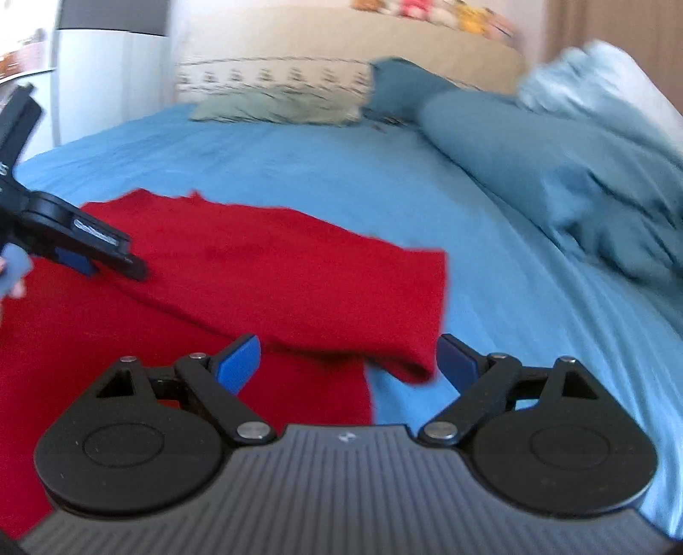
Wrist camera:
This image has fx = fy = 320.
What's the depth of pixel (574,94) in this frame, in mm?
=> About 382 millimeters.
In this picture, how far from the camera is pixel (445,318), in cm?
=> Roughly 21.8 centimeters.
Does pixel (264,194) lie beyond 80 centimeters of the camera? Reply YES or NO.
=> NO
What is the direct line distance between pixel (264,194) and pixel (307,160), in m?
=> approx 0.206 meters
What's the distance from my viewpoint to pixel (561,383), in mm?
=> 67 millimeters or so.
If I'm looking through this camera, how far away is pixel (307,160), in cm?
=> About 57.4 centimeters from the camera.
